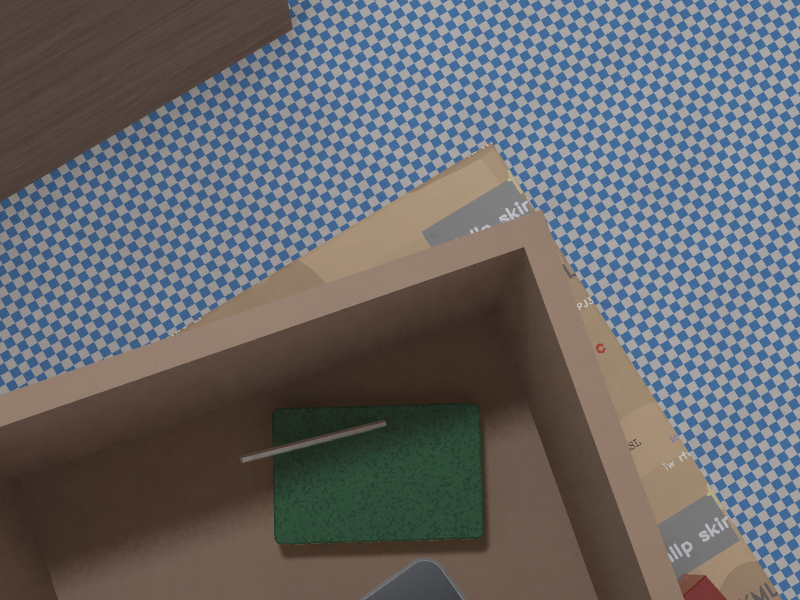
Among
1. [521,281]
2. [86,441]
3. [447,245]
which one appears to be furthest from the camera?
[86,441]

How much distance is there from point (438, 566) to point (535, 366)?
0.112 m

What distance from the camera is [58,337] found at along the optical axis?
1672 millimetres

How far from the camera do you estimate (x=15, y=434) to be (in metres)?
0.816

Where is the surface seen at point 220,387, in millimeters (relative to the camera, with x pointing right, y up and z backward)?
(-89, -43, -904)

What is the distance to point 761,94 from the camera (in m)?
1.708

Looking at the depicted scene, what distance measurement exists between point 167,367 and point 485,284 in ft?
0.553

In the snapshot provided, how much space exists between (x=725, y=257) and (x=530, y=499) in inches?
29.47

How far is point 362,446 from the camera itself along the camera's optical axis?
96.6cm

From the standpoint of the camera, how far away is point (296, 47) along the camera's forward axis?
5.617 feet

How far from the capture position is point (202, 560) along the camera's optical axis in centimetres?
98.4

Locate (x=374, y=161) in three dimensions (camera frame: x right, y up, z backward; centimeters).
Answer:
(-2.4, 12.9, -169.7)

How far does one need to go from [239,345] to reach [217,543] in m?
0.232

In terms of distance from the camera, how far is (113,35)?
145.5cm

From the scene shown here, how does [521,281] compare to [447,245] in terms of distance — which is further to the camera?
[521,281]

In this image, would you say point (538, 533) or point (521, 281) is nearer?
point (521, 281)

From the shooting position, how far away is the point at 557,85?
1708 mm
